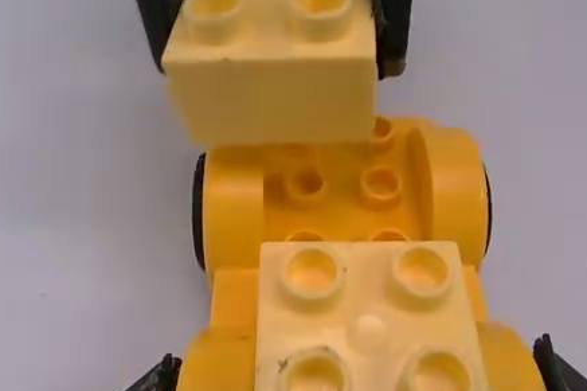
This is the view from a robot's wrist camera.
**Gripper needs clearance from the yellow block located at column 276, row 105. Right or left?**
Right

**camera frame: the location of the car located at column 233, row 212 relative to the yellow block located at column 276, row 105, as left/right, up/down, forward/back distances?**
1 centimetre left / 2 centimetres down / 1 centimetre forward

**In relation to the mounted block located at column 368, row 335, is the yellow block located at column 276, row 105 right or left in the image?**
Left

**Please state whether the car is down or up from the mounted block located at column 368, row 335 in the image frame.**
Up

